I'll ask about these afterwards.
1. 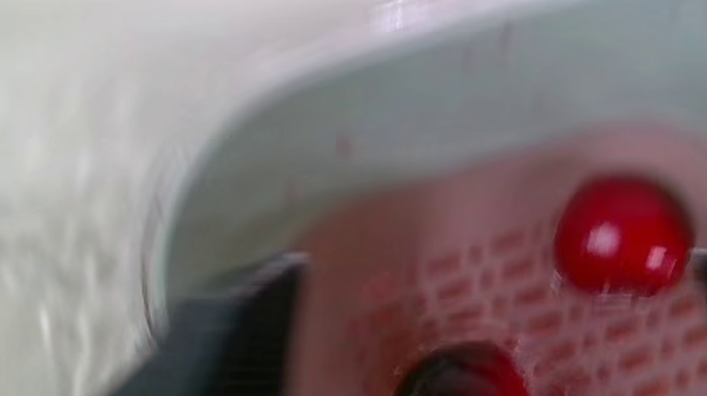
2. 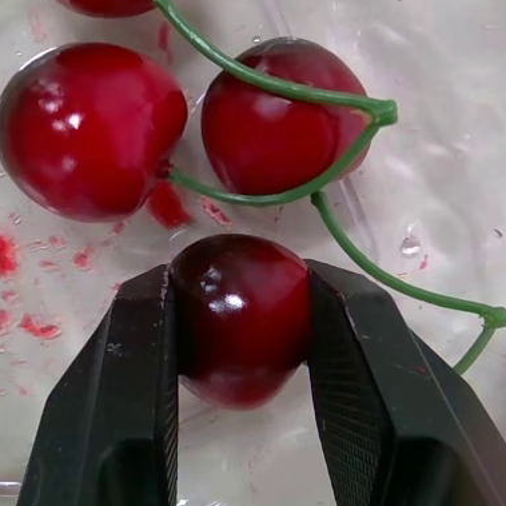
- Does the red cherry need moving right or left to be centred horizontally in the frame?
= right
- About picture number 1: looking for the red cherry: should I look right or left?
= right
